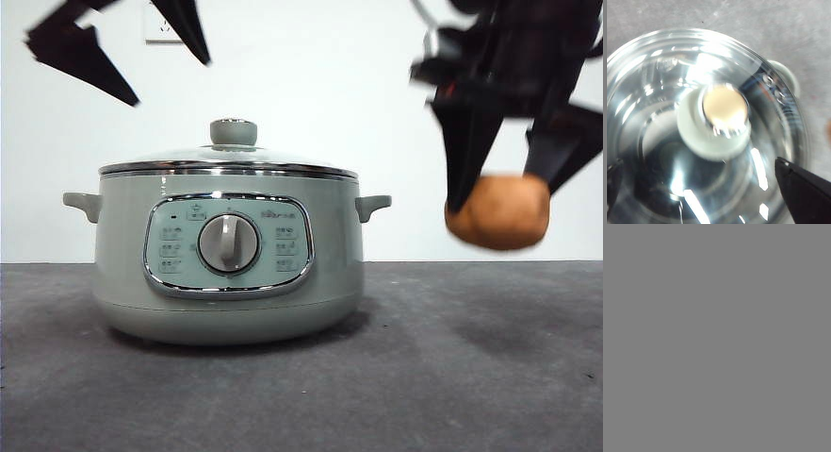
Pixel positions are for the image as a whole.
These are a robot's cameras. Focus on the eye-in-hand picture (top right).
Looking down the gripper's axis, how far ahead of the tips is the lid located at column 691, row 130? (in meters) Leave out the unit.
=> 0.060
